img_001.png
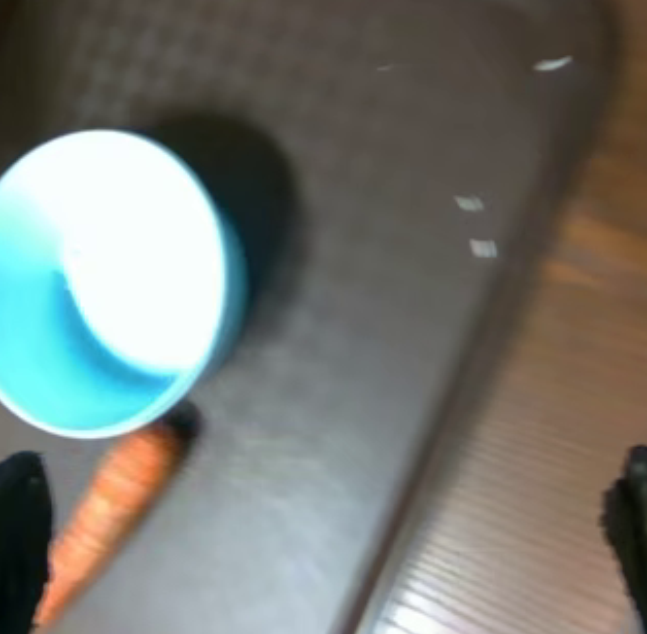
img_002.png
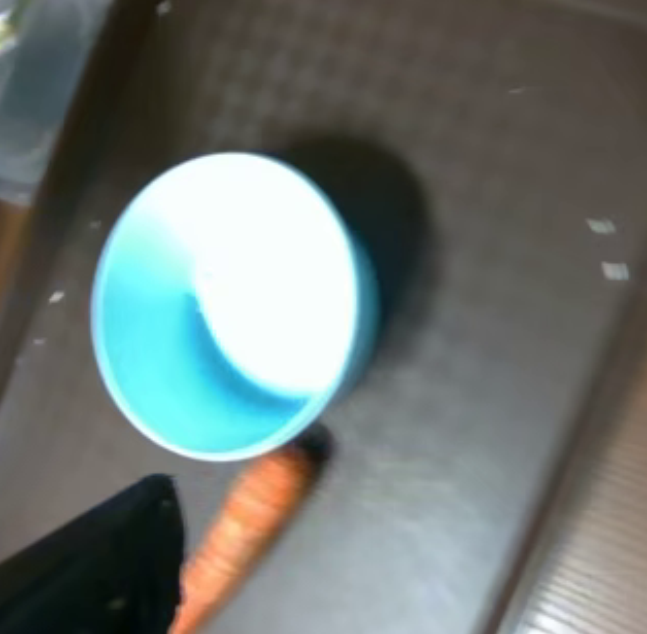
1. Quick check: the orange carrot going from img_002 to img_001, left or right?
left
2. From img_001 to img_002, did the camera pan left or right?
left
